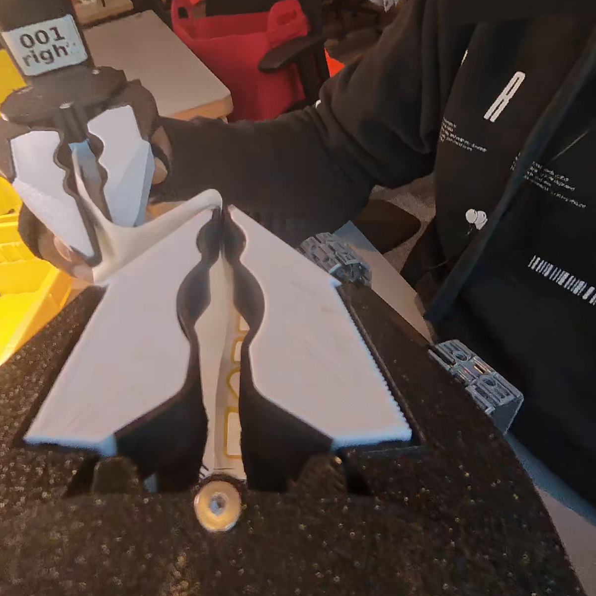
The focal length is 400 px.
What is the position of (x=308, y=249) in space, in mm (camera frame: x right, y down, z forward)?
(5, -37, 291)

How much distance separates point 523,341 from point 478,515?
266 millimetres

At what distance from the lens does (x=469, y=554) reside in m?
0.057

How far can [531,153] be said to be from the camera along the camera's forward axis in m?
0.273

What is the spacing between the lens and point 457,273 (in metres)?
0.322

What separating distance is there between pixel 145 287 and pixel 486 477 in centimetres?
7.3

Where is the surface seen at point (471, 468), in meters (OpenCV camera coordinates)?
(0.025, 0.025, 0.069)

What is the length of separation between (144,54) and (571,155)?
3.485 feet

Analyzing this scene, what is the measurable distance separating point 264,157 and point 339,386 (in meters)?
0.360

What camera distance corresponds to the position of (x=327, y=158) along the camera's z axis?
42.5 centimetres

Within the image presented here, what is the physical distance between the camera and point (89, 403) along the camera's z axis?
6.7cm

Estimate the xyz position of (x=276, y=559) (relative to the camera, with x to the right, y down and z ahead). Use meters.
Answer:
(-0.003, 0.030, 0.051)

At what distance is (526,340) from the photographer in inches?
11.83

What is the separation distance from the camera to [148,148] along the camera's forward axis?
0.176 meters

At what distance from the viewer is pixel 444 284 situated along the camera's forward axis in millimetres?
332

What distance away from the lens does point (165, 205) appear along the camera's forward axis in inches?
15.51
